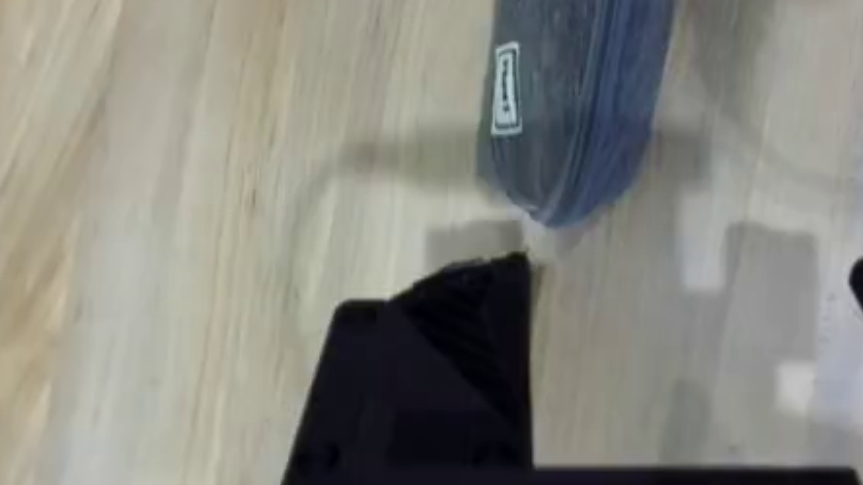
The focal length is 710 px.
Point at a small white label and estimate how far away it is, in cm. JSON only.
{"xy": [505, 123], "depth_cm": 29.5}
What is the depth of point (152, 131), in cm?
34.7
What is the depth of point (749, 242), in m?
0.34
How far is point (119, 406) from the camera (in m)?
0.35
